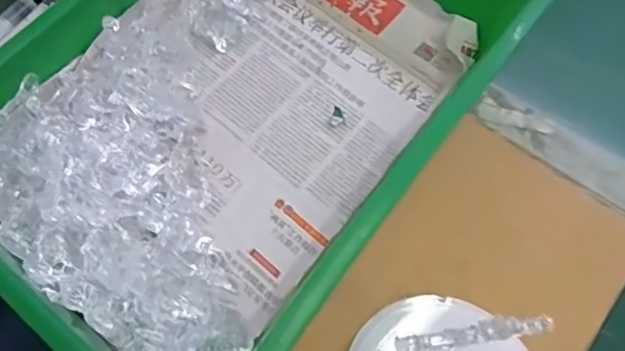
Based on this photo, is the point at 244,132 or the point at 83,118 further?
the point at 244,132

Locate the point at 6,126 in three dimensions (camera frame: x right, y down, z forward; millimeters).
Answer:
(-216, -34, 364)

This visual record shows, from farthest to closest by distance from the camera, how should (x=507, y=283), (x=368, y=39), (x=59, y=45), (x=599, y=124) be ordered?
(x=599, y=124) > (x=368, y=39) > (x=507, y=283) > (x=59, y=45)

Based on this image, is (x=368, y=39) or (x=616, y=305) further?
(x=368, y=39)

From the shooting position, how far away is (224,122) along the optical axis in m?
0.452

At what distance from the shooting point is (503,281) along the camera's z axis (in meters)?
0.442

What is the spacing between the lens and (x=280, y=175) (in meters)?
0.443

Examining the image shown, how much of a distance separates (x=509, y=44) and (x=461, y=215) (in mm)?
127

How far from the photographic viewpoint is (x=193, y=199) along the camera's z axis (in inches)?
16.25

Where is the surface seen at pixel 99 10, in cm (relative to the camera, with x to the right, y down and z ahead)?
(-16.4, -12.7, 40.6)

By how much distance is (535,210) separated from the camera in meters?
0.459

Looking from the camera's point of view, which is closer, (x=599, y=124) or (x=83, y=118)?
(x=83, y=118)

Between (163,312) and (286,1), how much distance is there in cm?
29.4

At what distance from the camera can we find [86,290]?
0.330 metres

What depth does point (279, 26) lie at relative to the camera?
19.44 inches

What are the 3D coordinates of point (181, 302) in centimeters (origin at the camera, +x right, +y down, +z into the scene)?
(-8.4, 7.9, 35.1)

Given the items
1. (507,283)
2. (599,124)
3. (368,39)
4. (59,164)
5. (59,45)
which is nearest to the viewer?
(59,164)

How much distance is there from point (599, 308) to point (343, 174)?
195mm

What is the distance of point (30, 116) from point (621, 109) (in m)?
0.839

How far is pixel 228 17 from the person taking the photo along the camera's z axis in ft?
1.545

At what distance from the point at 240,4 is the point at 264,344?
0.939 feet

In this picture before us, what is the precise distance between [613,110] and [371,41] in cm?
57.0

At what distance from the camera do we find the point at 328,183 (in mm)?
447
